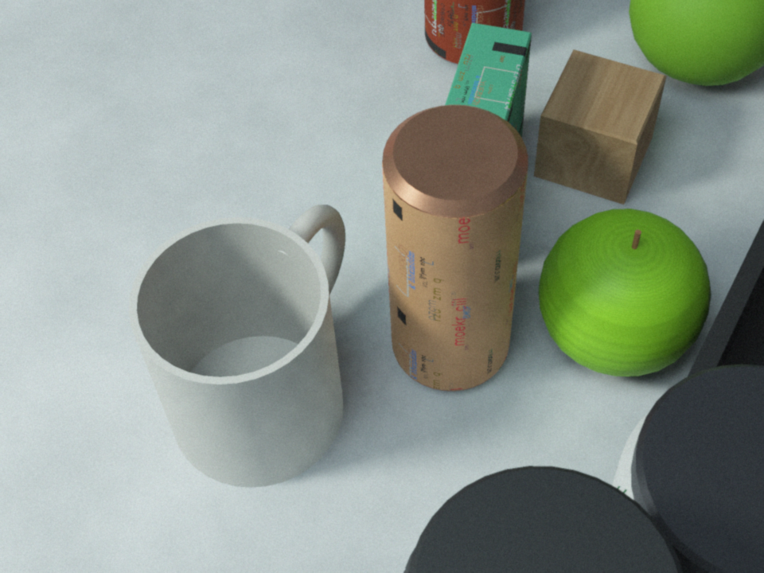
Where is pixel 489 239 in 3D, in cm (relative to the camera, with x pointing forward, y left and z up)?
(42.9, -3.9, 1.7)

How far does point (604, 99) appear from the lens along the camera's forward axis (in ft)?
1.81

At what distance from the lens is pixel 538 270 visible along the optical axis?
1.826 ft

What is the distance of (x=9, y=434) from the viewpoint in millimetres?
517

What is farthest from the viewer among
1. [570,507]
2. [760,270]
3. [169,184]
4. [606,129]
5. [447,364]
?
[169,184]

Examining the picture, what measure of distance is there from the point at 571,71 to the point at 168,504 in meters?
0.27

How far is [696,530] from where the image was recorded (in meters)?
0.35

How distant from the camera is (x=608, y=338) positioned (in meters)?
0.48

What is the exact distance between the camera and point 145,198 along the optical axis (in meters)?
0.59

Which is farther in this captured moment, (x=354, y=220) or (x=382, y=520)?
(x=354, y=220)

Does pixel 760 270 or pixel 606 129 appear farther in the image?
pixel 606 129

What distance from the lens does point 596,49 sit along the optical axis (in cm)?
63.6

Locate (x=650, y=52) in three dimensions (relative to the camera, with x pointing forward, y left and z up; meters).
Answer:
(0.594, -0.136, 0.118)

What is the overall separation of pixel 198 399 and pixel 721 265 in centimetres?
26.1

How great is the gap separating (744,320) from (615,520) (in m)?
0.24

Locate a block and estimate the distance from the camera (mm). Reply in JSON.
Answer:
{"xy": [598, 126], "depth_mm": 544}

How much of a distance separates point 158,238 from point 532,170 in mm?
189

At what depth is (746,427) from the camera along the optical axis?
37.4cm
